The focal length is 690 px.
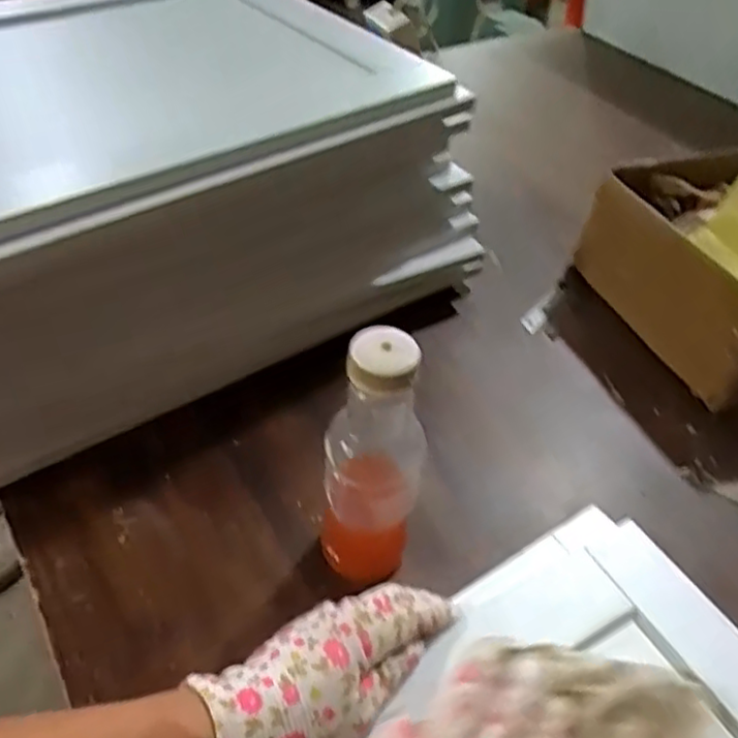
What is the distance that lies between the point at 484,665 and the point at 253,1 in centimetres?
70.1

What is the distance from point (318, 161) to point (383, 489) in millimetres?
257

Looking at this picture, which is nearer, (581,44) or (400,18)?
(400,18)

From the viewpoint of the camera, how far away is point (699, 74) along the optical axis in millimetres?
1260

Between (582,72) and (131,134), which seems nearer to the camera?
(131,134)

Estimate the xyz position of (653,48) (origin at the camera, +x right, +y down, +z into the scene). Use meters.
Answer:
(0.507, -0.571, 1.232)

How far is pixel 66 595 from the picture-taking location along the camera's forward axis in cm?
47.6

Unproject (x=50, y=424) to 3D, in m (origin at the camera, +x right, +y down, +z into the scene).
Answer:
(-0.245, 0.043, 0.532)

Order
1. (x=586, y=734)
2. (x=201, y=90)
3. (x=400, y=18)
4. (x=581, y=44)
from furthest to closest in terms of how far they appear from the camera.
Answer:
(x=581, y=44), (x=400, y=18), (x=201, y=90), (x=586, y=734)

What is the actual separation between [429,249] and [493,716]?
1.446ft

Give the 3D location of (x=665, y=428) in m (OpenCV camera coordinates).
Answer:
(0.260, 0.052, 0.608)

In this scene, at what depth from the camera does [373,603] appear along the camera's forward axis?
38.2 centimetres

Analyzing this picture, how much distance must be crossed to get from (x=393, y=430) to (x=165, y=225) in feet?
0.781

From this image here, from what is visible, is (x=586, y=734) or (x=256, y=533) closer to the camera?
(x=586, y=734)

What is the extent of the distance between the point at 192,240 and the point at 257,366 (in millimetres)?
151

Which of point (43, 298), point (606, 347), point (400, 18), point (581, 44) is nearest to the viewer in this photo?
point (43, 298)

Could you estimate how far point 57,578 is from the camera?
48.2 centimetres

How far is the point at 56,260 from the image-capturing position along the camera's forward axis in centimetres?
47.8

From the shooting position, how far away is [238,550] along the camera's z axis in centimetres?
50.4

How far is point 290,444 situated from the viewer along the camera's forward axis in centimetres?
57.2

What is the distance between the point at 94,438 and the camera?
563 mm

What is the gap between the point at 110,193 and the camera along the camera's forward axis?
1.424ft

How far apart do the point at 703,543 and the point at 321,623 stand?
1.058 feet
